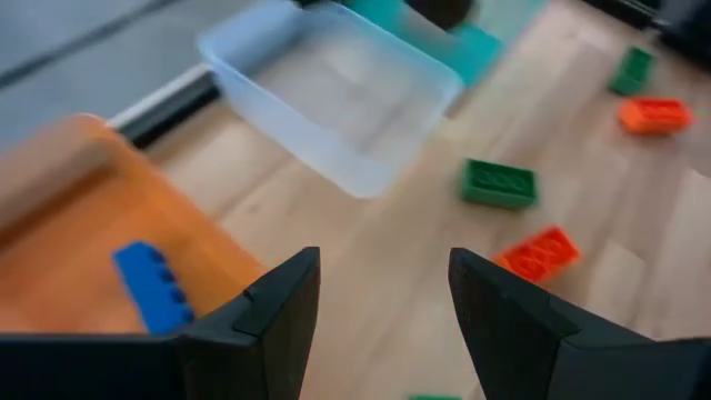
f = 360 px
1. What distance is there between the blue block seen at 157,288 and the orange bin seen at 101,238?
Options: 12 cm | 8 cm
8 cm
2. Quick sanity check: the spot at 693,311 more than 16 cm out from the camera?
Options: No | Yes
Yes
3. What's the distance from my viewpoint to the blue block seen at 157,288?
Options: 5 cm | 46 cm | 22 cm | 11 cm
22 cm
